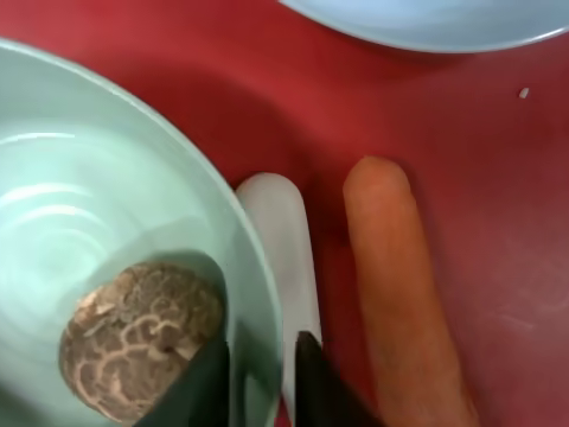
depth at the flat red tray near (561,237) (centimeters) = 14.2
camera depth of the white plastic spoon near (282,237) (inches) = 4.3
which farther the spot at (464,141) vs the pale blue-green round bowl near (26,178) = spot at (464,141)
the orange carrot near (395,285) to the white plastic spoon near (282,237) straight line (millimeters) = 37
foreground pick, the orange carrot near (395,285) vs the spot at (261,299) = spot at (261,299)
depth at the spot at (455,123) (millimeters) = 127
